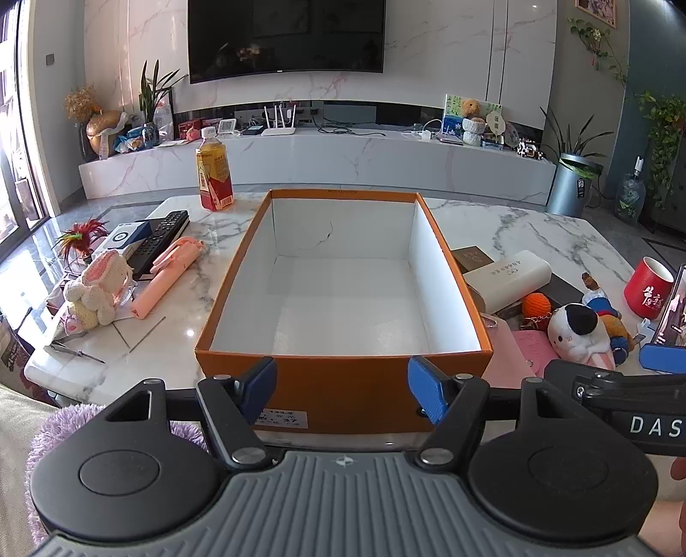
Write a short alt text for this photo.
An empty open box sits on a marble table among plush toys and household items, with a gripper in the foreground.

What's the distance to the point seen at (97, 291) from the camera position? I need it in millimeters. A rough figure will do. Digits only.
336

What's the camera depth reading for the remote seen at (159, 242)? I need it in millimeters. A rough figure will do. Digits only.
489

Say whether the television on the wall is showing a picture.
No, it's off.

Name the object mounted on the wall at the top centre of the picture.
A television.

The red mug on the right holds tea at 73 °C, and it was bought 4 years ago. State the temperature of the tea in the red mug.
The tea in the red mug is at 73 °C.

What's the camera depth reading for the open orange box seen at (339, 386)? I need it in millimeters. A rough figure will do. Digits only.
226

Which is the far one, the juice bottle seen at (213, 172) or the point seen at (165, 277)?
juice bottle

